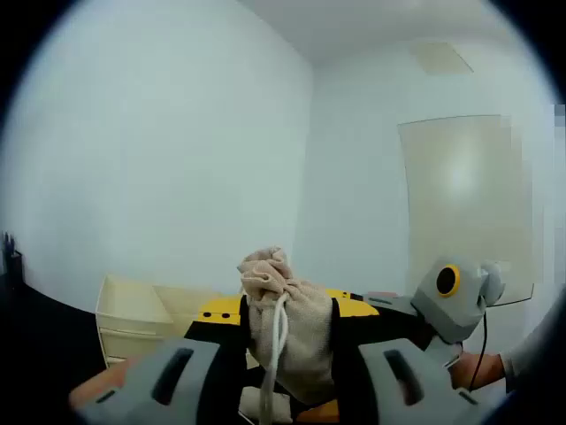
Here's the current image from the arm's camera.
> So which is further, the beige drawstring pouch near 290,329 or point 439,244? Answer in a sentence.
Comparing point 439,244 and the beige drawstring pouch near 290,329, the more distant object is point 439,244.
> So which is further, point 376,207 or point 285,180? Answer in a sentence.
Comparing point 285,180 and point 376,207, the more distant object is point 285,180.
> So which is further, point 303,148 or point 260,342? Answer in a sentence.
Comparing point 260,342 and point 303,148, the more distant object is point 303,148.
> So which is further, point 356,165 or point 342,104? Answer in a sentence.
Comparing point 342,104 and point 356,165, the more distant object is point 342,104.
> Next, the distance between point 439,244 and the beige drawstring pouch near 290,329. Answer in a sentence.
The Euclidean distance from point 439,244 to the beige drawstring pouch near 290,329 measures 644 mm.
